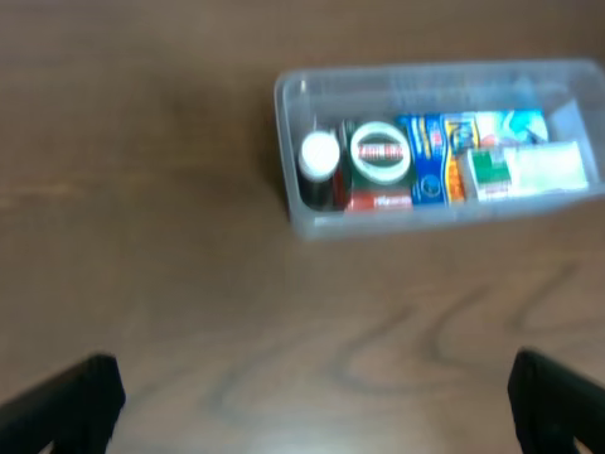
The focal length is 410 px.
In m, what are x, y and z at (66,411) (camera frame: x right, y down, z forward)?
(-0.044, 0.034, 0.075)

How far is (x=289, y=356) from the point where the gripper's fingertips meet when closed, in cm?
29.2

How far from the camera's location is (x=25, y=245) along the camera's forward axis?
37.1 centimetres

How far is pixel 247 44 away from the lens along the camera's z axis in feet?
1.49

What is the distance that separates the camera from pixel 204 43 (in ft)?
1.47

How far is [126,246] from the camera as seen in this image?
0.38m

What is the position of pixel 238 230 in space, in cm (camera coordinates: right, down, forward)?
(-6.2, 0.3, 39.9)

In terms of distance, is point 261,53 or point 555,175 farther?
point 261,53

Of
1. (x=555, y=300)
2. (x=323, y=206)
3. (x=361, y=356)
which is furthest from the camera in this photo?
(x=555, y=300)

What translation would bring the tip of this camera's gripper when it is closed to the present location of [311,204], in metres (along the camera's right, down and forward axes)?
(0.009, -0.053, 0.260)

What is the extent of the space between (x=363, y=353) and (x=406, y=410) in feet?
0.21

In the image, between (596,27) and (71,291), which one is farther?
(596,27)

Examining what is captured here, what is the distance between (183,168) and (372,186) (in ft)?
0.61

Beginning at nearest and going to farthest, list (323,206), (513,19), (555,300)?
(323,206)
(555,300)
(513,19)

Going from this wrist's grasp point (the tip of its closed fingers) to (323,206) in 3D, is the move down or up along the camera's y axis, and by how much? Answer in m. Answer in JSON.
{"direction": "up", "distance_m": 0.052}

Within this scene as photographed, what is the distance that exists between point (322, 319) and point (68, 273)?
0.23m

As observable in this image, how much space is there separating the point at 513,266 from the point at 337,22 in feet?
1.11

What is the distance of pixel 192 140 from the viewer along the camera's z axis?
0.42 metres

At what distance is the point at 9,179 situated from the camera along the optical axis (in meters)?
0.38

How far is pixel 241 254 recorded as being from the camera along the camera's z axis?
39.3 cm

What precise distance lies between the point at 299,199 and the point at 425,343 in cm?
19.8

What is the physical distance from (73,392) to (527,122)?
1.556 ft

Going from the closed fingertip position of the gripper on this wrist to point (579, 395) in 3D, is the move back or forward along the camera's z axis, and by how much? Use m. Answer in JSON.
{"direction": "back", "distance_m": 0.024}

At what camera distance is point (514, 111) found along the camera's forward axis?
0.43m

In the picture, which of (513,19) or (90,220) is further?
(513,19)

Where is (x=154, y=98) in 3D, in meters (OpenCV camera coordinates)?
(-0.153, -0.132, 0.423)

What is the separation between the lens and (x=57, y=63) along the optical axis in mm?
420
